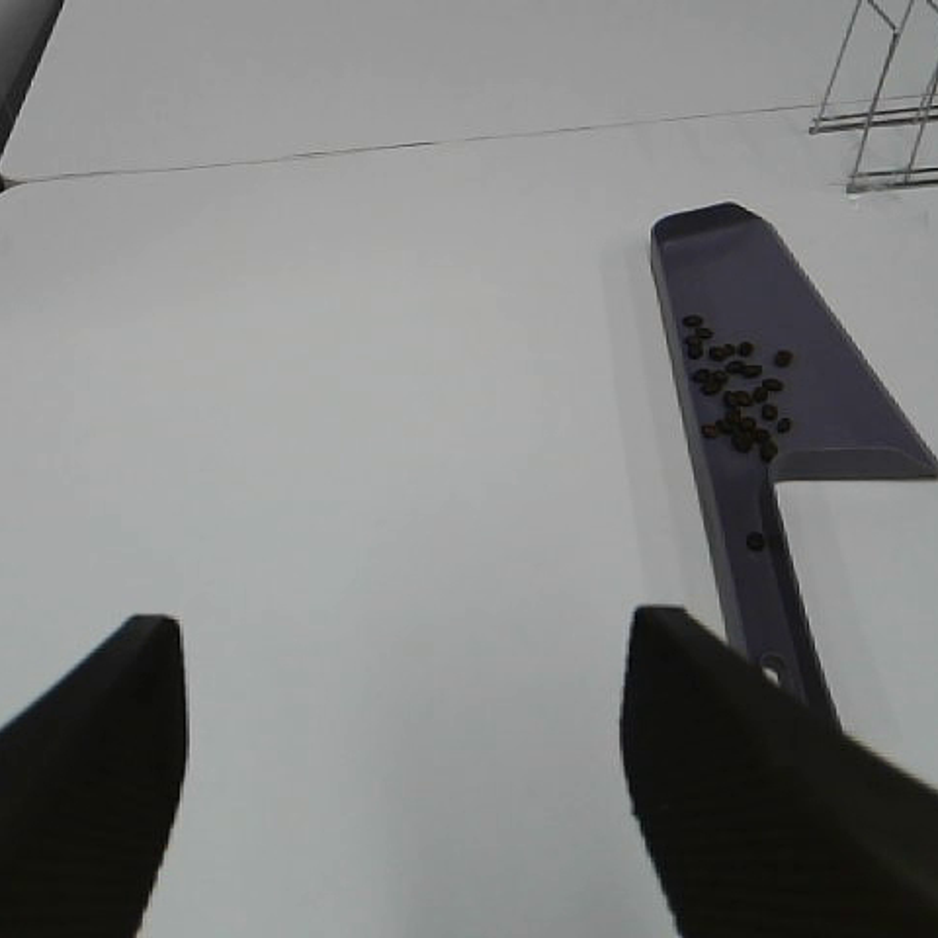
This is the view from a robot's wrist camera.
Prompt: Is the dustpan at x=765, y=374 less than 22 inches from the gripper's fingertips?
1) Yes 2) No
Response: 1

